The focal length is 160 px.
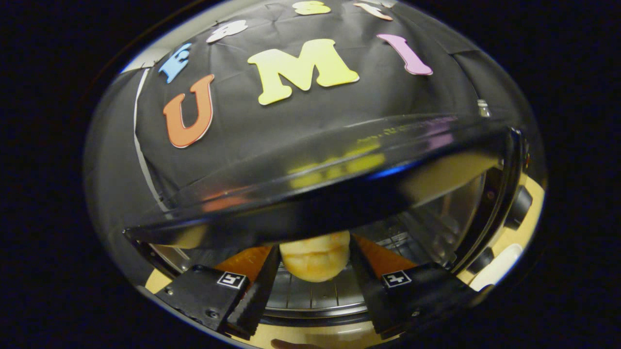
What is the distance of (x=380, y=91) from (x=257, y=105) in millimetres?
419

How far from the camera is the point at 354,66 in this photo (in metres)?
0.397

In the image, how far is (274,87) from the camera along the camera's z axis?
430 millimetres

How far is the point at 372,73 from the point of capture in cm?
40.1

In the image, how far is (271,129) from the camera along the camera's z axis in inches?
18.38

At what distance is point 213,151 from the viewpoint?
18.68 inches

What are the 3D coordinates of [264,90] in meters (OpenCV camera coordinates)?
(-0.160, -0.336, 0.432)

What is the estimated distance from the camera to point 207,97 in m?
0.413

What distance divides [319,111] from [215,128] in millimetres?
369

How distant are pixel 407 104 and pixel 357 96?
197 millimetres

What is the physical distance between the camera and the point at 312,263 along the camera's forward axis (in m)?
0.105

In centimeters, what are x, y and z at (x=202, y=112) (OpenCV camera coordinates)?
(-40.8, -27.7, 42.8)

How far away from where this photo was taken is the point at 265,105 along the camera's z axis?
0.447m

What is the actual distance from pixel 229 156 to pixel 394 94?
63.2 centimetres

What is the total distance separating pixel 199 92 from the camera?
39.8cm

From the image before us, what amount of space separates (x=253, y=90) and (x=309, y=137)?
0.276m

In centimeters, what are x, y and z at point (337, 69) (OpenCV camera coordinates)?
(8.8, -42.2, 40.7)

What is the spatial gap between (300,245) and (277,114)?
18.16 inches
